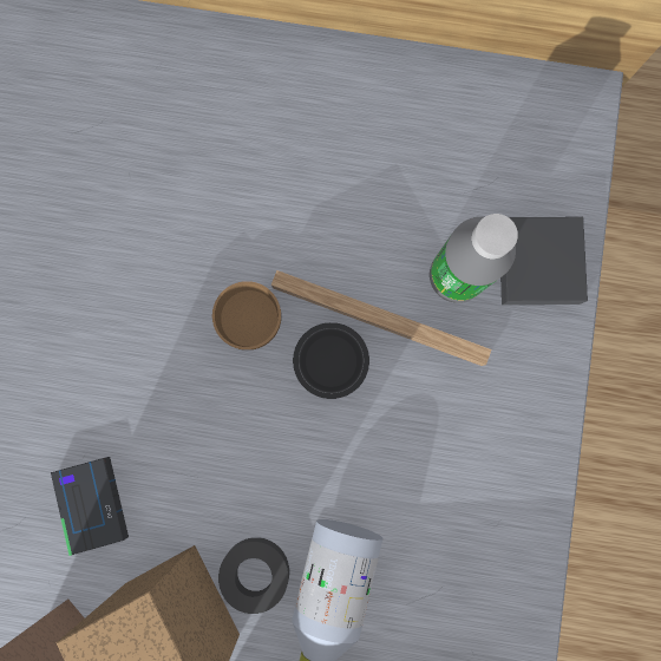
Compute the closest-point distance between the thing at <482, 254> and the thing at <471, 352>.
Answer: 1.2 in.
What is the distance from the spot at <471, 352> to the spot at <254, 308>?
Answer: 7.9 in.
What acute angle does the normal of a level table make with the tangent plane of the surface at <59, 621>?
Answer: 0°.
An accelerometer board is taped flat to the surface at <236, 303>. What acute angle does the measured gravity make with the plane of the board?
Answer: 89°.
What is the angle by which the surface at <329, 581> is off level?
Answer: 15°.
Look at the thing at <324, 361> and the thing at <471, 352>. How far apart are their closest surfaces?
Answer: 0.4 in.
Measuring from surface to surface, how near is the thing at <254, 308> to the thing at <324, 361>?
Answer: 0.8 in.
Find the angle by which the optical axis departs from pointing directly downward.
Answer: 7°.
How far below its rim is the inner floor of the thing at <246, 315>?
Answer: 0.8 in.
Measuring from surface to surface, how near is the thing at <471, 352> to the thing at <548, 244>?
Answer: 1.8 in.
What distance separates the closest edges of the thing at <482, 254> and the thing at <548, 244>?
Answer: 0.5 in.
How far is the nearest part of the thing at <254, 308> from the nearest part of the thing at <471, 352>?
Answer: 0.2 in.
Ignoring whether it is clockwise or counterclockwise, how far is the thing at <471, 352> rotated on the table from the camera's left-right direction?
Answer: 21°.
